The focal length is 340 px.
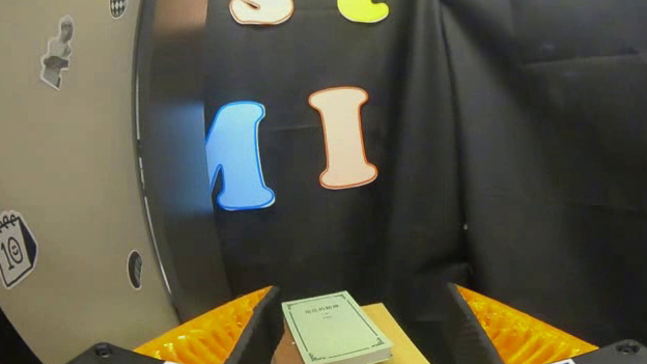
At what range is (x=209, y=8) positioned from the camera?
730 millimetres

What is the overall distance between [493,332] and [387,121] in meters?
0.793

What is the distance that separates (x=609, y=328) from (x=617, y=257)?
0.200m

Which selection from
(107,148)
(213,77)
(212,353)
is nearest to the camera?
(212,353)

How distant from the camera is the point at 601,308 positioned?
1.560 feet

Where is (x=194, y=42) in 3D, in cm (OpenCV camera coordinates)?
(-22.8, -26.3, 49.0)

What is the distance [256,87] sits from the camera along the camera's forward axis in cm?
77.5

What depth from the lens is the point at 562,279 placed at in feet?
1.833

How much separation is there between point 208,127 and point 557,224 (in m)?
0.829

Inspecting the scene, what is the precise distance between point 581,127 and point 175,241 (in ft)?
2.397

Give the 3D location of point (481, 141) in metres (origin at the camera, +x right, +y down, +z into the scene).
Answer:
(0.375, -0.105, 0.717)

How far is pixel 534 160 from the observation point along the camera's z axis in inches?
23.92

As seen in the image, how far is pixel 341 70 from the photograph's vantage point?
0.812 meters

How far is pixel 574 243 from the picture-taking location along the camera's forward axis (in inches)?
21.14

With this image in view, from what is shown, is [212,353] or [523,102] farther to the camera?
[523,102]

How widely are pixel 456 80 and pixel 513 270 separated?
0.557 metres

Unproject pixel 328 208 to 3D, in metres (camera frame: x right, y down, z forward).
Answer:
(0.011, 0.078, 0.838)

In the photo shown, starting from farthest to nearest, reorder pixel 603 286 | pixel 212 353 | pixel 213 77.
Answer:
pixel 213 77 → pixel 603 286 → pixel 212 353

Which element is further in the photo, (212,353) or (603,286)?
(603,286)

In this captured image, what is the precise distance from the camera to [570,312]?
0.536 meters

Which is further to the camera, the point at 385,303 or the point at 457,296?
the point at 385,303

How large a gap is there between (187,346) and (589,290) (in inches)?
29.90

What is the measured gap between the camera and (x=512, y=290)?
66.2 centimetres
